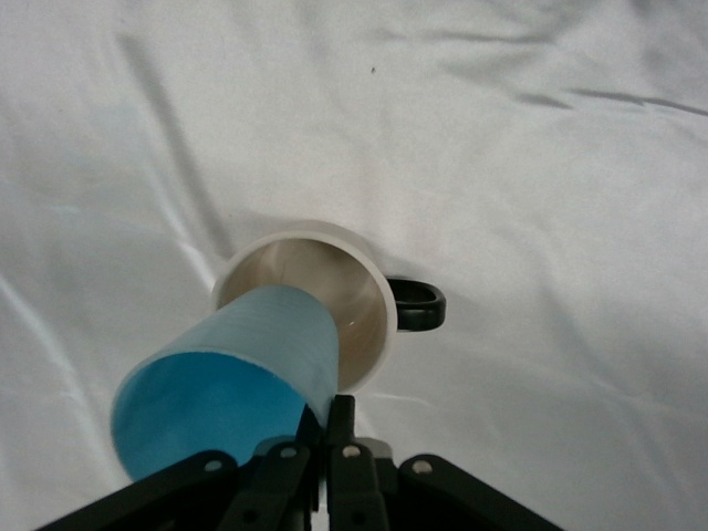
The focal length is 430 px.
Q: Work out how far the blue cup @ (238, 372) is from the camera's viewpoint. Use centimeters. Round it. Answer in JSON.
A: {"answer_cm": 21}
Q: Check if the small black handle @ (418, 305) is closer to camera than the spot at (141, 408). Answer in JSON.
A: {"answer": false}
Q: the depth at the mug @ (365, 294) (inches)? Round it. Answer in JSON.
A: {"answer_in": 11}
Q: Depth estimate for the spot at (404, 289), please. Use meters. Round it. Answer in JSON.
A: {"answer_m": 0.27}
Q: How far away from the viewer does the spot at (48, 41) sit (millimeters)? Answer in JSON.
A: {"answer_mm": 266}
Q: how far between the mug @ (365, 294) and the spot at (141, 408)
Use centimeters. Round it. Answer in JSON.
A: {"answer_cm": 16}
